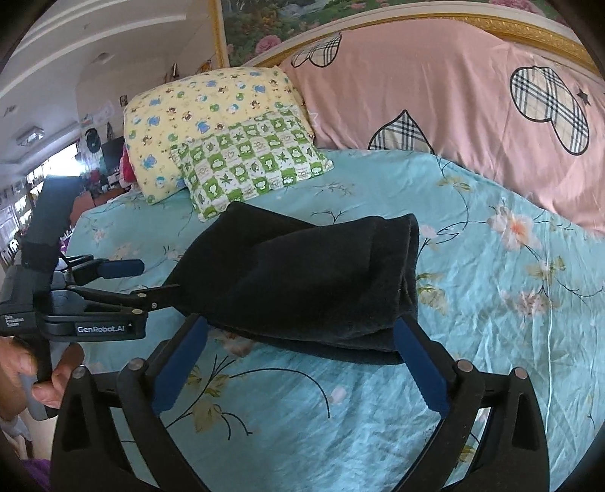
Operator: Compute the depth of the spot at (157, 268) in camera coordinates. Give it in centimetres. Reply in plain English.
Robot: Seen from the camera, the spot at (157, 268) lies at a depth of 32.8cm.
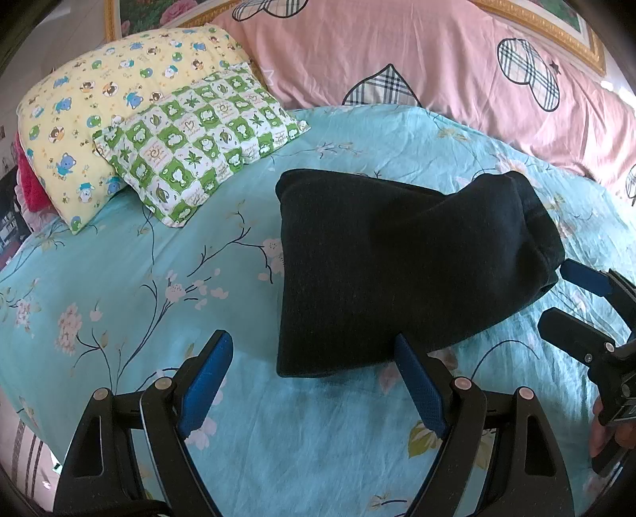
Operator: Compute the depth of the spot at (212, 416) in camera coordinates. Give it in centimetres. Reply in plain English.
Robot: Seen from the camera, the spot at (212, 416) lies at a depth of 13.7cm.
